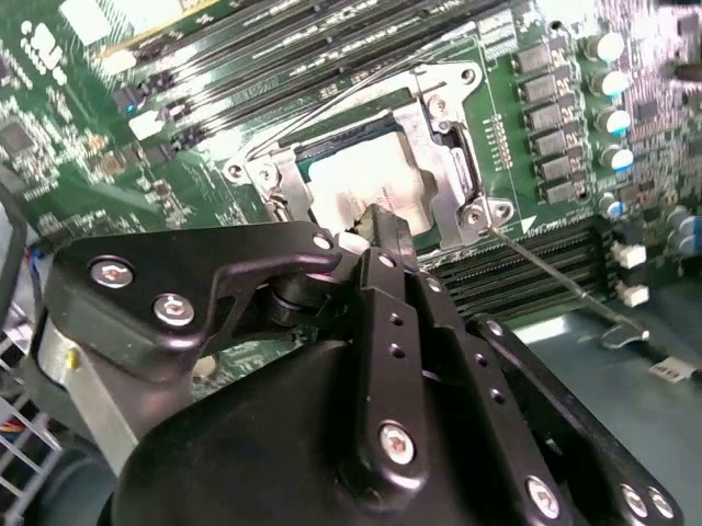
1. How far away from the viewer does the spot at pixel (544, 345) sit, in millimeters?
203 millimetres
2. Where in the image can you see the cpu?
(357, 181)
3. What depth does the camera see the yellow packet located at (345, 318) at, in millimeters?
no yellow packet visible
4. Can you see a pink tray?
no
5. Which one is less deep in the scene, the spot at pixel (199, 386) or the spot at pixel (366, 312)?
the spot at pixel (366, 312)
